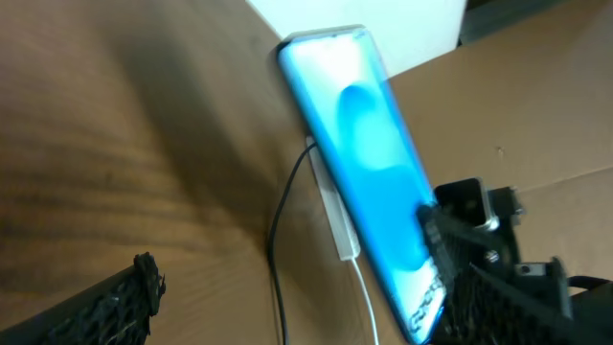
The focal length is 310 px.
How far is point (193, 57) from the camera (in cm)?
28.0
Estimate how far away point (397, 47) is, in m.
0.73
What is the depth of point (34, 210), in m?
0.13
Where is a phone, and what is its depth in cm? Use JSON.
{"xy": [330, 66], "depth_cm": 14.3}
